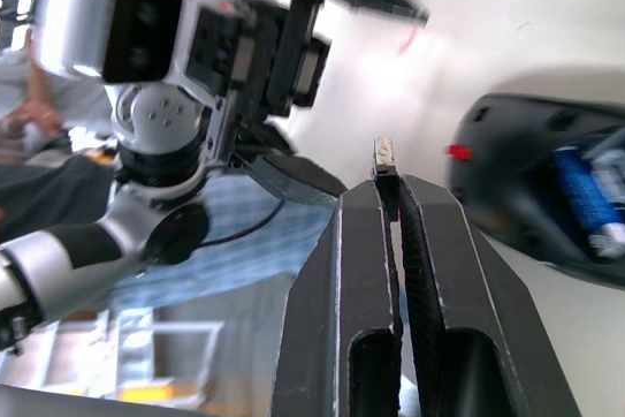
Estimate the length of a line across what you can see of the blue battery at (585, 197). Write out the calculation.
Actual size ≈ 3.6 cm
Edge pixels: (558, 150), (620, 255)
Apparent size = √((620 - 558)² + (255 - 150)²) = 122 px
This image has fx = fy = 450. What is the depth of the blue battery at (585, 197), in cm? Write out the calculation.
Distance = focal length × actual size / apparent size = 450 × 3.6 / 122 = 13.3 cm
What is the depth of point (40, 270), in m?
0.30
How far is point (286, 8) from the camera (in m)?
0.20
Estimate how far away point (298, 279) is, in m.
0.07
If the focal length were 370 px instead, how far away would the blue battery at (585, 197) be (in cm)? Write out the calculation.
Distance = focal length × actual size / apparent size = 370 × 3.6 / 122 = 10.9 cm
